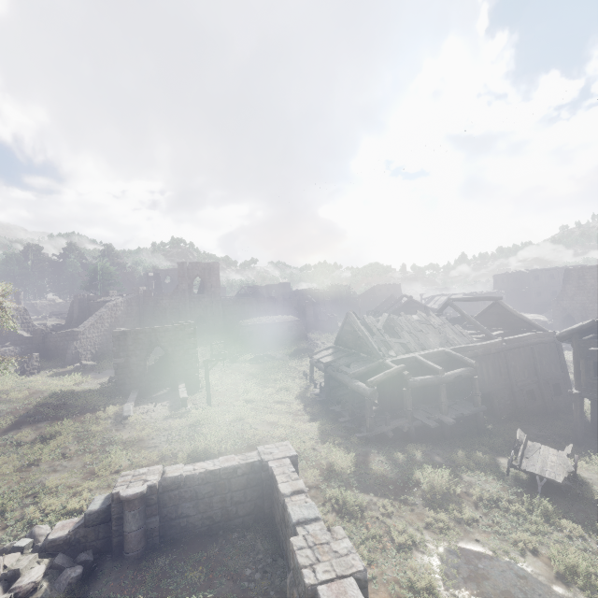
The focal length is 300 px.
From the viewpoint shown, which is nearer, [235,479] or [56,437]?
[235,479]

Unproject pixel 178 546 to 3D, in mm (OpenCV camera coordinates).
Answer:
(-3849, 7923, 9586)

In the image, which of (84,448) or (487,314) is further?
(487,314)

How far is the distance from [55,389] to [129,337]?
6393 millimetres

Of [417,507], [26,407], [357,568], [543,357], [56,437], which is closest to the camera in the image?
[357,568]

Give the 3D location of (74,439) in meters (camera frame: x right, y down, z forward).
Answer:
(-11.77, 7.36, 15.66)

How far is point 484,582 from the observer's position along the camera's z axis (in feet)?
28.1

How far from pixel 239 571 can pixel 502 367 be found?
66.8ft

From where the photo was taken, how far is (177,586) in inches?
324

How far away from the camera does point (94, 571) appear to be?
8.64 meters

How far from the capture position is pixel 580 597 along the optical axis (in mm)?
8164

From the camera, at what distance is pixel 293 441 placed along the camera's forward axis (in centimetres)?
1509

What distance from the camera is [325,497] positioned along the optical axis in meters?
11.9

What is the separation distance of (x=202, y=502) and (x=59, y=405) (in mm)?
15108

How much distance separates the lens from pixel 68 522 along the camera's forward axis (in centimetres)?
948

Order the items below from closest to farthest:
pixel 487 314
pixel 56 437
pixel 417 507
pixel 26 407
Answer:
pixel 417 507, pixel 56 437, pixel 26 407, pixel 487 314

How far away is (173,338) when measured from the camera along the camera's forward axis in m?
24.2

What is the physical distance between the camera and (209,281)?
45.6 metres

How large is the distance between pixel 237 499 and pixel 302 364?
22205 millimetres

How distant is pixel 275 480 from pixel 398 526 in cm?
477

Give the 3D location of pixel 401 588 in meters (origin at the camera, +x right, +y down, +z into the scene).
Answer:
(2.86, 8.08, 8.35)

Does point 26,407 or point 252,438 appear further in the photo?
point 26,407

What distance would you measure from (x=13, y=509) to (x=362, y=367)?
1706cm
